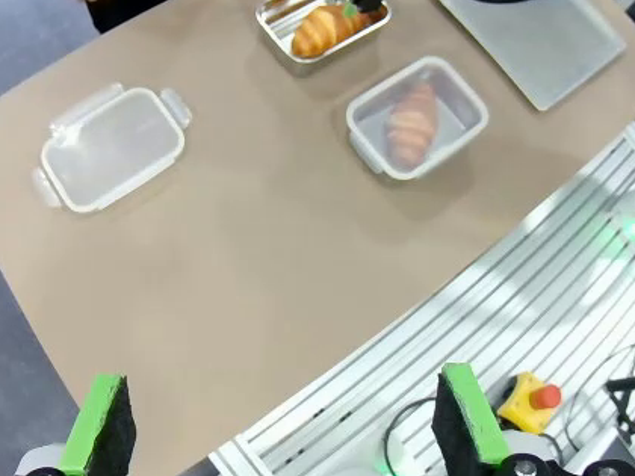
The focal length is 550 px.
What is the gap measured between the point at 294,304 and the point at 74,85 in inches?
17.87

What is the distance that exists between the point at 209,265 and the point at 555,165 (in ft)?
1.81

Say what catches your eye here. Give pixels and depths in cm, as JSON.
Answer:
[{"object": "bread", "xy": [318, 29], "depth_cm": 76.3}]

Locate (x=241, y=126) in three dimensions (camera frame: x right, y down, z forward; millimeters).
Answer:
(-106, -157, 752)

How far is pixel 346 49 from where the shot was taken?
81.0 cm

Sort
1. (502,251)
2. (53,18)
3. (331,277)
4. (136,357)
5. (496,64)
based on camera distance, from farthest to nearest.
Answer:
1. (53,18)
2. (502,251)
3. (496,64)
4. (331,277)
5. (136,357)

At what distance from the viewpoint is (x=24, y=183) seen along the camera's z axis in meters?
0.69

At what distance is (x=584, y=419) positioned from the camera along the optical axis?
851 mm

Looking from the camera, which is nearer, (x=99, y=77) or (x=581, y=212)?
(x=99, y=77)

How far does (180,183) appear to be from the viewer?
2.358 ft

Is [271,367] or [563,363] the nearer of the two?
[271,367]

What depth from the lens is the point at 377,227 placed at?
2.427ft

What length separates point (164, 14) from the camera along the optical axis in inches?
31.00

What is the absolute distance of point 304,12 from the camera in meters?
0.82

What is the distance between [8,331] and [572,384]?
1482 millimetres

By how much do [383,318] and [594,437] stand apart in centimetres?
45.7

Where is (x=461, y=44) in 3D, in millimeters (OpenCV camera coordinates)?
(241, -317, 848)

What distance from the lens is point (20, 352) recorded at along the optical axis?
143.3cm
